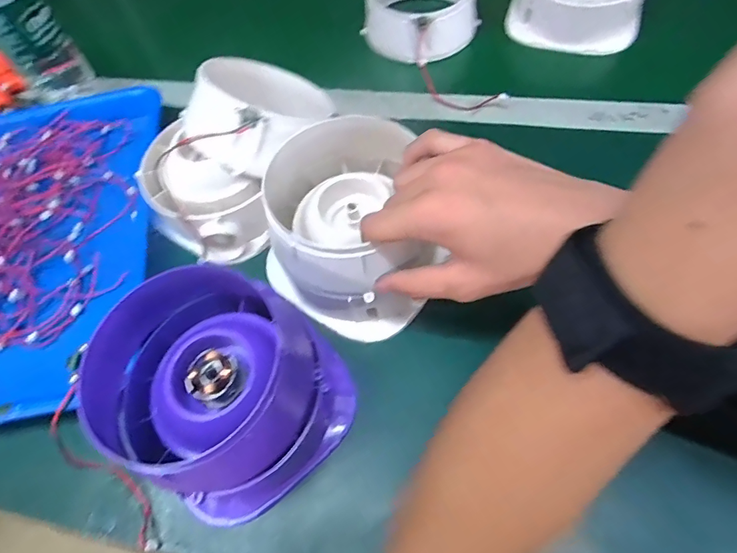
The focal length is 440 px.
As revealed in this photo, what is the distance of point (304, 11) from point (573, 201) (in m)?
1.07

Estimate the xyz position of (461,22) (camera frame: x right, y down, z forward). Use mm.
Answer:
(102, -277, 478)

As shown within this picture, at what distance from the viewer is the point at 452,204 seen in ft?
0.76

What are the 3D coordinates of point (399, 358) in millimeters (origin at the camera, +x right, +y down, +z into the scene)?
(23, 61, 331)

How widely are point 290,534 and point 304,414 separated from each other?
8.2cm

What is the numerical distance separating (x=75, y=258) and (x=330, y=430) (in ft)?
0.89

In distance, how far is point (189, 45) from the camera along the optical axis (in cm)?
105.6

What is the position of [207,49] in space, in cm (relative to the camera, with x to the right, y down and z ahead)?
(-40.0, -56.3, 108.1)

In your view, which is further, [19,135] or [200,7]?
[200,7]

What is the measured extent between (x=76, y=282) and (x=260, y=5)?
93.3cm

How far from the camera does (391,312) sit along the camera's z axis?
339 mm

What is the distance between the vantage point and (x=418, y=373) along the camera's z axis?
1.077ft

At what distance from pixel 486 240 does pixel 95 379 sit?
0.23 meters

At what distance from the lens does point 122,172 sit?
1.422 feet

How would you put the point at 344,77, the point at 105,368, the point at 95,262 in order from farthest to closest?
the point at 344,77, the point at 95,262, the point at 105,368

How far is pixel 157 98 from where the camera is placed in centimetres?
45.2

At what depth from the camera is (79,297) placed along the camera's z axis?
37.0 centimetres

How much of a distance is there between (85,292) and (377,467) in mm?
281

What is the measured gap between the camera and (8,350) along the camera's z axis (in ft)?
1.16

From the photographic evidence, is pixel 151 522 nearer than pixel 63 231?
Yes

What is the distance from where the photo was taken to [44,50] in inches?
17.15

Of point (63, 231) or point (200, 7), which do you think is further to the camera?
point (200, 7)

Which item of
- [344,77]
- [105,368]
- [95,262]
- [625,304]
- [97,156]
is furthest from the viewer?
[344,77]
